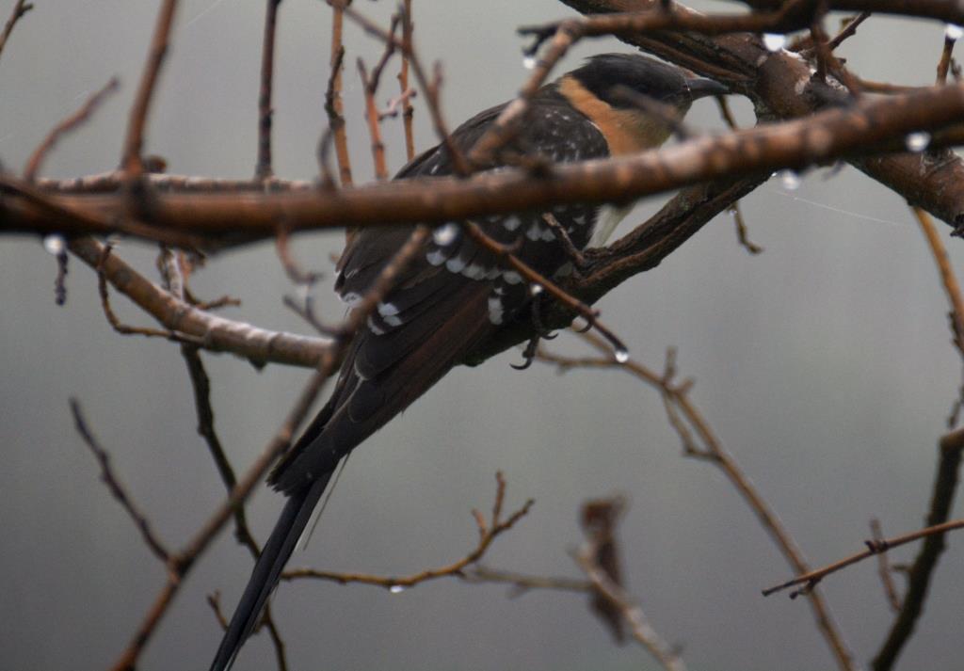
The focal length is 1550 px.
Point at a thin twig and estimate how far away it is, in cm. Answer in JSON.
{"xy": [441, 571], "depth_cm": 63.6}
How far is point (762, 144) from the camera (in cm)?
39.4
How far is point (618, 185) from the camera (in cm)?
39.1
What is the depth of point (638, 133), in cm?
79.9
